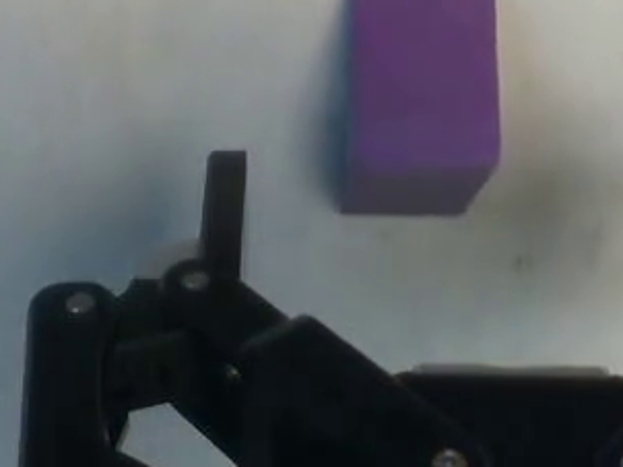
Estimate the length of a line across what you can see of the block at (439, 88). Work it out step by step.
Actual span ≈ 2.8 cm
Opposite edges: (349, 88), (498, 88)
Span in pixels = 498 − 349 = 149 px
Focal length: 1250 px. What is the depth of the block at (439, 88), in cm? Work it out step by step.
Distance from the camera = focal length × actual span ÷ span in pixels = 1250 × 2.8 ÷ 149 = 23.5 cm
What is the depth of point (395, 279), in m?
0.300
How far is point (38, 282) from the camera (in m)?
0.298
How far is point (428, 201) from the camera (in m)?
0.272
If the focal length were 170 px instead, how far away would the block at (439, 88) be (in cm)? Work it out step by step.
Distance from the camera = focal length × actual span ÷ span in pixels = 170 × 2.8 ÷ 149 = 3.2 cm
